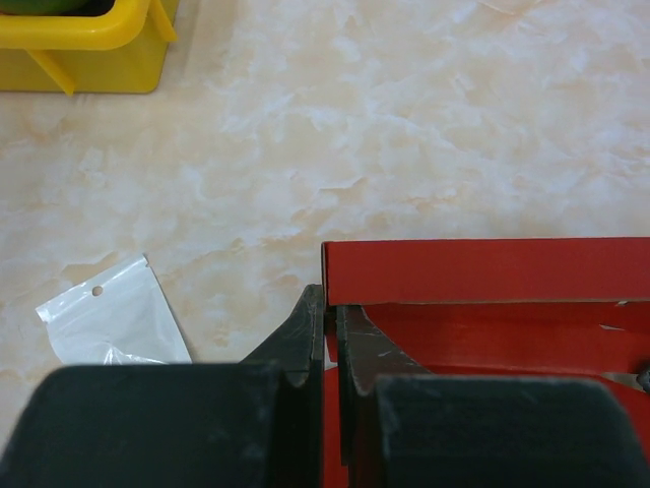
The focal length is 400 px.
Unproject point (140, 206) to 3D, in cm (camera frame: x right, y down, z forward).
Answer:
(-11.1, -2.2, 23.1)

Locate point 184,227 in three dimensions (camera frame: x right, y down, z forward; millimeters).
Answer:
(-83, -10, 226)

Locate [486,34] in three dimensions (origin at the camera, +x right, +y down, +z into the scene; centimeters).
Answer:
(10.7, -14.3, 26.8)

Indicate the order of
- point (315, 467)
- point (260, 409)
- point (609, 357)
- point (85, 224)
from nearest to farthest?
point (260, 409)
point (315, 467)
point (609, 357)
point (85, 224)

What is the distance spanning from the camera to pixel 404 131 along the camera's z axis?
243 millimetres

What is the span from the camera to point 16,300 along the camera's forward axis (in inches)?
8.43

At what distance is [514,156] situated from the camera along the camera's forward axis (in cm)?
23.5

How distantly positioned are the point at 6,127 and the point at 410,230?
0.871 ft

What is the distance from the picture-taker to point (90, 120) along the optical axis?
25.4 cm

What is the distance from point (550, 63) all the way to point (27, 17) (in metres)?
0.304

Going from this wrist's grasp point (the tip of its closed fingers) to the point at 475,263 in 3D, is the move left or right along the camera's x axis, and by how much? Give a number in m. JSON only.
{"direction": "right", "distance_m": 0.045}

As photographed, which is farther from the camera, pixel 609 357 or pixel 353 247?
pixel 609 357

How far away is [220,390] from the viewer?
1.30 inches

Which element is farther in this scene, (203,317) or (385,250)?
(203,317)

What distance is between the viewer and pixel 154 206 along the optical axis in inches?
9.09

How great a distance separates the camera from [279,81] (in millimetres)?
259

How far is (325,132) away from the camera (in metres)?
0.244

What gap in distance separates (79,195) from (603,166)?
1.021ft

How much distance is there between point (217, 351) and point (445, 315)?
0.115 metres

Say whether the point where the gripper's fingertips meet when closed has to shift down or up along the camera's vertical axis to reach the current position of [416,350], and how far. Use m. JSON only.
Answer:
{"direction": "down", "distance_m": 0.031}

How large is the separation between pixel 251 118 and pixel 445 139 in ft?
0.398

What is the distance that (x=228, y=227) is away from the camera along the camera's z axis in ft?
0.738

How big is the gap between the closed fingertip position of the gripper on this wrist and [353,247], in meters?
0.029

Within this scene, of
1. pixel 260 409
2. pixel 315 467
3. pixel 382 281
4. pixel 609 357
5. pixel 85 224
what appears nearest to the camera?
pixel 260 409

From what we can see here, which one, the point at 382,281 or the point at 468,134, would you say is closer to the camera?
the point at 382,281

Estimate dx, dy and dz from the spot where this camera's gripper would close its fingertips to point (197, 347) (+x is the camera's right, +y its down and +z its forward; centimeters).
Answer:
(-6.9, 3.3, 5.3)

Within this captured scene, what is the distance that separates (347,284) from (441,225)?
0.381 ft
